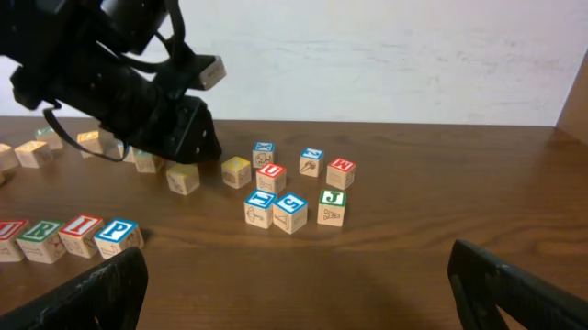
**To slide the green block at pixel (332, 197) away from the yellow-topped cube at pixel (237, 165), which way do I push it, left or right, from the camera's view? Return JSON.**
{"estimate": "right"}

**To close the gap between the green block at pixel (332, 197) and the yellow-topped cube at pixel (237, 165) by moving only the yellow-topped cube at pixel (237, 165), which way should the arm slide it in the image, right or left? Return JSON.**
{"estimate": "right"}

